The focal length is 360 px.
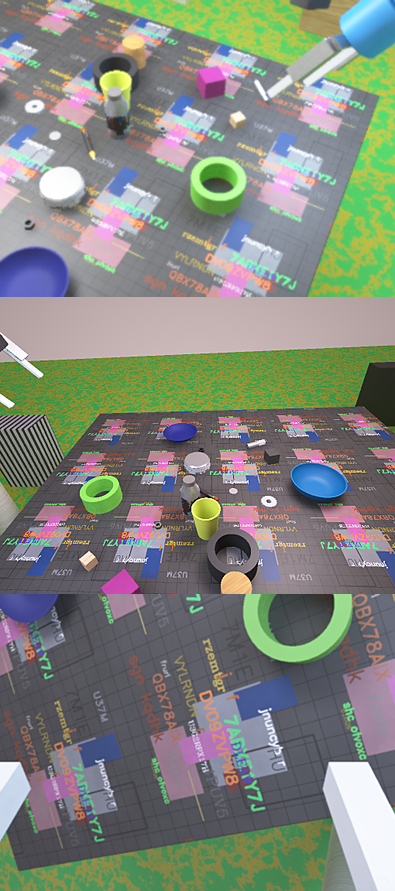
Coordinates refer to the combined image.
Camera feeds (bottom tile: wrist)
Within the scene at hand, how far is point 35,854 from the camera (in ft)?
2.061

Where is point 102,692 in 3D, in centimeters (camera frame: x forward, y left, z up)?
(52.1, 13.4, 7.1)

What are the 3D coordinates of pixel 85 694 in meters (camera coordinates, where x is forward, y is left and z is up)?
(0.534, 0.162, 0.069)

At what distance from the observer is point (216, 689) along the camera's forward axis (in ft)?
1.479

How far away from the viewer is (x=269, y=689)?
1.390 feet

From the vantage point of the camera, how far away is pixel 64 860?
0.603 metres

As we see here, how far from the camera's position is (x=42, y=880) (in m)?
1.672

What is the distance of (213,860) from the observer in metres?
1.307

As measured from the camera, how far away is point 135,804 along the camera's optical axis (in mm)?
529

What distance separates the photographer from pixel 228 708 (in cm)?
44.9

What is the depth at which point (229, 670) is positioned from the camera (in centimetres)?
44.0
